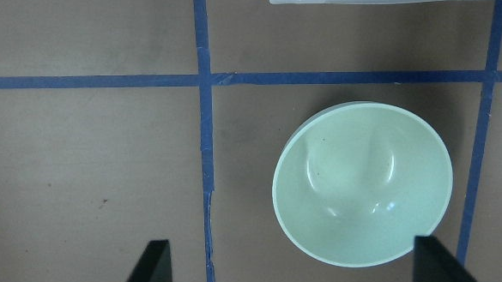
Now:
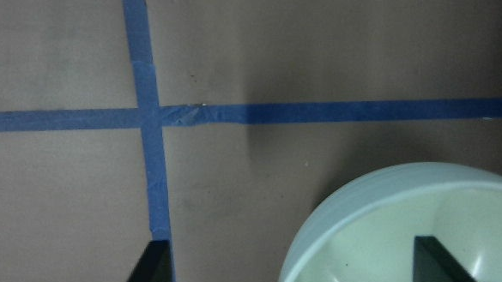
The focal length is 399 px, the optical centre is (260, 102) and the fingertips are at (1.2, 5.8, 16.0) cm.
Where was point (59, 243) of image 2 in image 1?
[146, 157]
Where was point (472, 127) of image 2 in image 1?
[388, 88]
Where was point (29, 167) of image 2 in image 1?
[134, 109]
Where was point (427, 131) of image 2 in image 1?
[363, 90]
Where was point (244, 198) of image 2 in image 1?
[257, 130]
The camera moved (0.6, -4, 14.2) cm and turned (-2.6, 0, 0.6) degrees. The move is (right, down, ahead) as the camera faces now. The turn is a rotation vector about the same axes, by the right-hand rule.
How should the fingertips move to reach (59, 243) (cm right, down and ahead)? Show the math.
Match in image 1: (146, 157)
Lens distortion: small
Corrected for the turn = (146, 157) rotated by (2.6, 0, -0.6) degrees = (147, 140)
Parallax in y = 140 - 243 = -103 px
Pixels from centre = 140 - 102 = 38 px
Depth = (focal length * move down - pixels from centre * move ahead) / parallax = (399 * (-4) - 38 * 14.2) / (-103) = (-1596 - 539.6) / (-103) = -2135.6 / (-103) = 20.7 cm
Right of the camera = (x - centre x) * depth / focal length = (59 - 260) * 20.7 / 399 = -10.4 cm
Down from the camera = (y - centre y) * depth / focal length = (243 - 102) * 20.7 / 399 = 7.3 cm
From the fingertips = (right, down, depth) - fingertips = (-10.4, 7.3, 20.7) - (1.2, 5.8, 16.0) = (-11.6, 1.5, 4.7) cm
Between the fingers? no
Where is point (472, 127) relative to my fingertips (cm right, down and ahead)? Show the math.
Match in image 1: (388, 88)
Lens distortion: small
Corrected for the turn = (388, 88) rotated by (2.6, 0, -0.6) degrees = (388, 68)
Parallax in x = 388 - 472 = -84 px
Pixels from centre = 388 - 260 = 128 px
Depth = (focal length * move right - pixels from centre * move ahead) / parallax = (399 * 0.6 - 128 * 14.2) / (-84) = (239.4 - 1817.6) / (-84) = -1578.2 / (-84) = 18.8 cm
Right of the camera = (x - centre x) * depth / focal length = (472 - 260) * 18.8 / 399 = 10.0 cm
Down from the camera = (y - centre y) * depth / focal length = (127 - 102) * 18.8 / 399 = 1.2 cm
From the fingertips = (right, down, depth) - fingertips = (10.0, 1.2, 18.8) - (1.2, 5.8, 16.0) = (8.8, -4.6, 2.8) cm
Between the fingers? no
